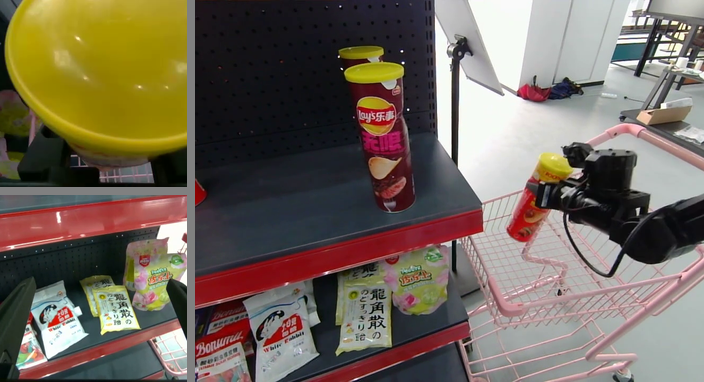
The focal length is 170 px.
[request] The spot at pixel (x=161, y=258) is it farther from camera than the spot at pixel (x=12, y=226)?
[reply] yep
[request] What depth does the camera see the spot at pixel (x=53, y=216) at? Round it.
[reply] 21 centimeters
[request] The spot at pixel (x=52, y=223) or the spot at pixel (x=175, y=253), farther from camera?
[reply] the spot at pixel (x=175, y=253)
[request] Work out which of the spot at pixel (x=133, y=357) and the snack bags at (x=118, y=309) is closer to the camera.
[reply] the snack bags at (x=118, y=309)
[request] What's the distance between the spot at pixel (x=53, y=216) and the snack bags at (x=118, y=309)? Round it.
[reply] 43 centimeters
